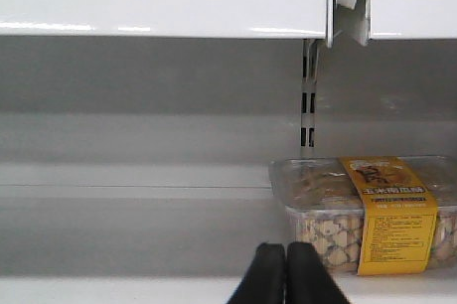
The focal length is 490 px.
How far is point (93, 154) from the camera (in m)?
0.696
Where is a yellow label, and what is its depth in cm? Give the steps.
Position in the image: (400, 209)
Edges: (365, 217), (437, 206)
Size in the image = sqrt((437 - 365)**2 + (217 - 206)**2) = 73 px
Real size ~ 7.1 cm
Distance = focal length * real size / size in the image = 490 * 7.1 / 73 = 47.7 cm
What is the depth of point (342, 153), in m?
0.691
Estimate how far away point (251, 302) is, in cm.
8.8
